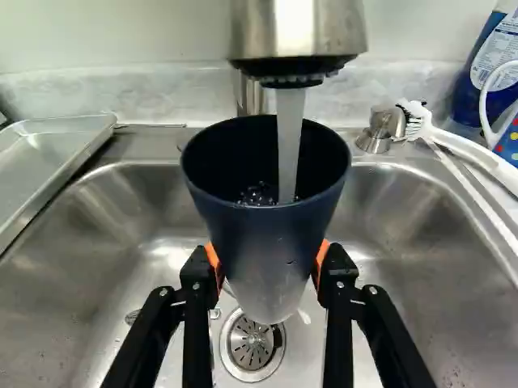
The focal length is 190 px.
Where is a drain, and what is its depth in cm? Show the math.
Position in the image: (251, 345)
Edges: (220, 336), (281, 360)
Size in pixels = √((281 − 220)² + (360 − 336)²) = 66 px
True size ≈ 10.8 cm
Distance = focal length × true size ÷ size in pixels = 190 × 10.8 ÷ 66 = 31.1 cm
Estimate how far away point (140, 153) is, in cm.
32.0
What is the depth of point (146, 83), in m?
0.336
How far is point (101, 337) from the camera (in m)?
0.307
